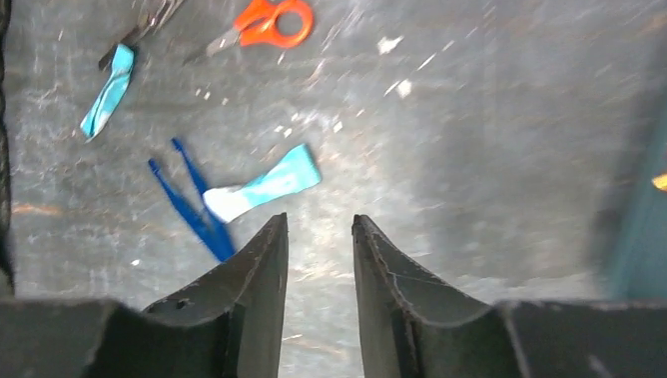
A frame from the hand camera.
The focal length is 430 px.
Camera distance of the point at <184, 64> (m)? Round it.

roughly 0.27 m

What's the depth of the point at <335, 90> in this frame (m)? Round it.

roughly 0.24 m

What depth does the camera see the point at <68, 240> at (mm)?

roughly 327 mm

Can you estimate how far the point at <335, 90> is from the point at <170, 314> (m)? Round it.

roughly 0.19 m

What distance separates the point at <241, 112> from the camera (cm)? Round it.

roughly 26 cm

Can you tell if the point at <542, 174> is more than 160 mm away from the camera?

yep

